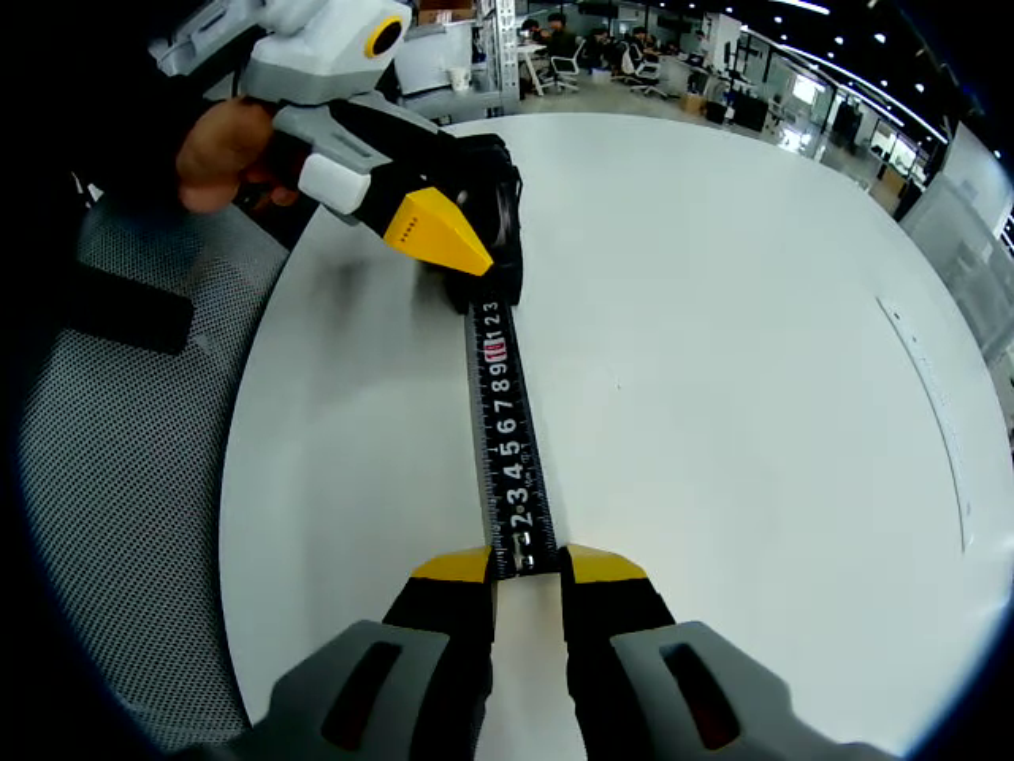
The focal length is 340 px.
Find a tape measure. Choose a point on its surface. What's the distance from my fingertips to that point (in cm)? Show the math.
Where the fingertips would meet: at (529, 542), depth ≈ 12.5 cm
Tape measure: at (518, 519), depth ≈ 11.8 cm
Ahead = object depth - fingertip depth = 11.8 - 12.5 = -0.7 cm
Right of the fingertips ≈ -0.4 cm
Down from the fingertips ≈ -1.4 cm
Distance = √(ahead² + right² + down²) = √((-0.7)² + (-0.4)² + (-1.4)²) = 1.6 cm
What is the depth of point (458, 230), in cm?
13.1
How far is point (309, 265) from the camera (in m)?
0.236
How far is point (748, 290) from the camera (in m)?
0.192
